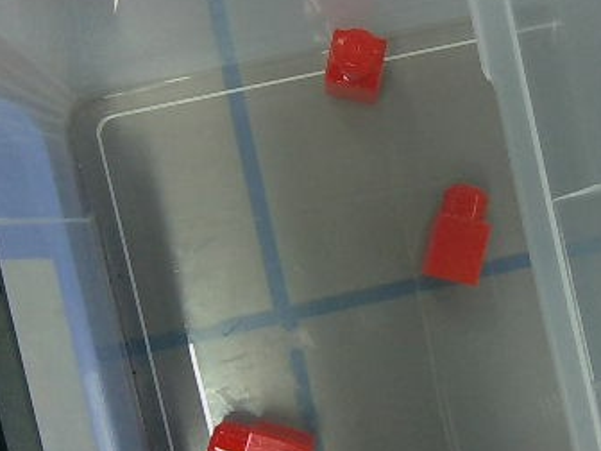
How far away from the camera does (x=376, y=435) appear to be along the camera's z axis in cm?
49.2

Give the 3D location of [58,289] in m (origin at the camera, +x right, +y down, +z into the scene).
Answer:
(-0.121, 0.032, 0.433)

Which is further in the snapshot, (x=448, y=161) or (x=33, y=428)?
(x=448, y=161)

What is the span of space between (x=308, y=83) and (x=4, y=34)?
6.80 inches

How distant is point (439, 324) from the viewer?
1.619 feet

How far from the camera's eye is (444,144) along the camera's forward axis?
19.58 inches

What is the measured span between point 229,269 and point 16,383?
6.99 inches

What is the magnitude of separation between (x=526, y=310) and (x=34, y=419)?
286 millimetres

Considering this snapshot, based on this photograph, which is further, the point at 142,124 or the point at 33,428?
the point at 142,124

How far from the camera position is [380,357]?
0.49 m

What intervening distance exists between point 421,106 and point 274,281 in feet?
0.45

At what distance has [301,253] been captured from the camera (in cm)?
49.7

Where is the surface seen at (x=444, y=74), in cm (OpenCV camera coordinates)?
(8.7, -9.2, 49.8)

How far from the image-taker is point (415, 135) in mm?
498

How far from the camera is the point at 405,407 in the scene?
492 mm

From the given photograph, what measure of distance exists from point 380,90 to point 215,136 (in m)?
0.10

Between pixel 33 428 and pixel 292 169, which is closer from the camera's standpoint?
pixel 33 428

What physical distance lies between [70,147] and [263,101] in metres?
0.12

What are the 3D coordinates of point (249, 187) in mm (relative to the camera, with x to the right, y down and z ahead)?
(-30, -23, 500)

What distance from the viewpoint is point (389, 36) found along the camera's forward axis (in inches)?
19.71

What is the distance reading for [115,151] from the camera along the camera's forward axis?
503 mm
